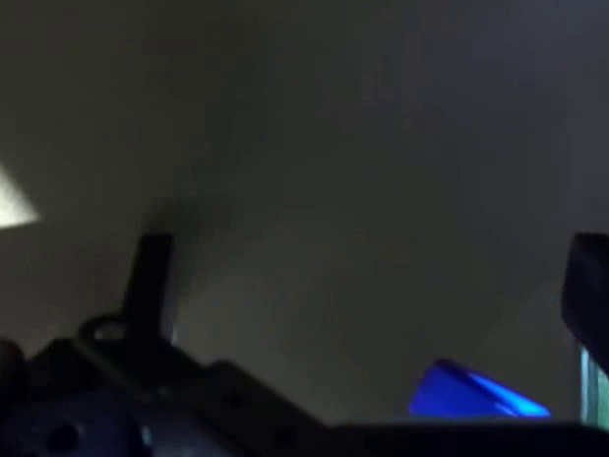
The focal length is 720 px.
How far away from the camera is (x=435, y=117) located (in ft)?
0.71

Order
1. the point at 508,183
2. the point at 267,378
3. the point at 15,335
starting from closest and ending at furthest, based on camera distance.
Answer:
the point at 15,335, the point at 267,378, the point at 508,183

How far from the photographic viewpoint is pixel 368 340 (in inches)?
8.42

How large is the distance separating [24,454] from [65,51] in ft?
0.26

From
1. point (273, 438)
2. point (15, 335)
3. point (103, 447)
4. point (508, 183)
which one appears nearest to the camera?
point (273, 438)

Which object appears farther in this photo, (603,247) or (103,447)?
(603,247)

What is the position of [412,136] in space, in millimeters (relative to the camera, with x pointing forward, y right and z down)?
(212, 31, -27)

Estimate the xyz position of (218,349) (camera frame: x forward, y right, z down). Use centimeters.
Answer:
(18.0, -2.1, 3.0)

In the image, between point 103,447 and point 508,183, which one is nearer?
point 103,447

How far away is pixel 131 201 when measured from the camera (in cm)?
15.7

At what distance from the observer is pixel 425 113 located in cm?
21.4

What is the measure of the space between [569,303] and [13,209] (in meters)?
0.12

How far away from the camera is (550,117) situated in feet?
0.84

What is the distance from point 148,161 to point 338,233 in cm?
6.3

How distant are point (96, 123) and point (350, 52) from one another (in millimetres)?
74

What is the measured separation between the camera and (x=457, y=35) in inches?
8.60

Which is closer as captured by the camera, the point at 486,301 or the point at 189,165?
the point at 189,165

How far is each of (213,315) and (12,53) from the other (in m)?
0.08

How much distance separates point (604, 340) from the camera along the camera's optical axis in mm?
152

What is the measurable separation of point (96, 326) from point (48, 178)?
46mm

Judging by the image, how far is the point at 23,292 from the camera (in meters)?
0.15

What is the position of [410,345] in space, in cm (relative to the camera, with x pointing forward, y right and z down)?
(22.6, 3.2, 3.5)

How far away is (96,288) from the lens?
0.16m
